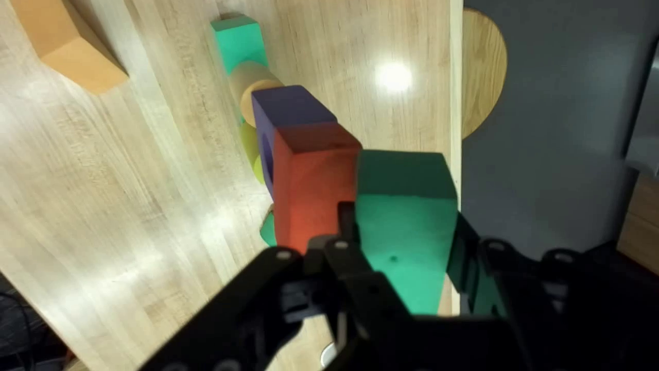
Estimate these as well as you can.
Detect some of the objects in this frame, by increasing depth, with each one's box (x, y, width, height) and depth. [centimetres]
- orange wooden block: [273, 123, 88, 131]; 17.8 cm
- purple block: [252, 86, 85, 110]; 23.0 cm
- wooden cylinder: [229, 61, 55, 66]; 28.3 cm
- orange wooden block: [11, 0, 116, 94]; 30.2 cm

